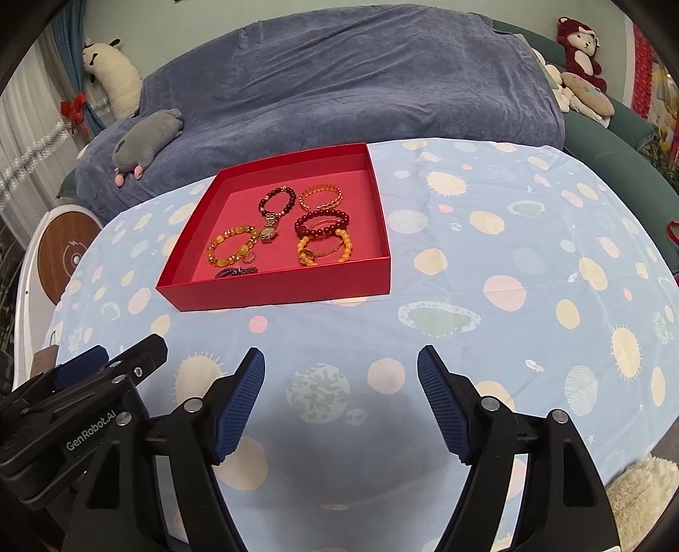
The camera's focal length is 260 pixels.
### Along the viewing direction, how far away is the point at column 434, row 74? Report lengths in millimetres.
Estimated at 829 millimetres.

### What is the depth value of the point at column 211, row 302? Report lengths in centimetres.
The point at column 211, row 302 sits about 24.9 centimetres away.

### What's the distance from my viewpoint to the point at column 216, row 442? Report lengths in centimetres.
I'd say 6.0 centimetres.

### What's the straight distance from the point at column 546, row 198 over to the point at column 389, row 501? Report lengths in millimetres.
Just about 438 millimetres.

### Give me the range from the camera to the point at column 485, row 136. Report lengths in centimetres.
Looks like 74.6 centimetres.

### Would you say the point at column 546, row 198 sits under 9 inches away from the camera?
no

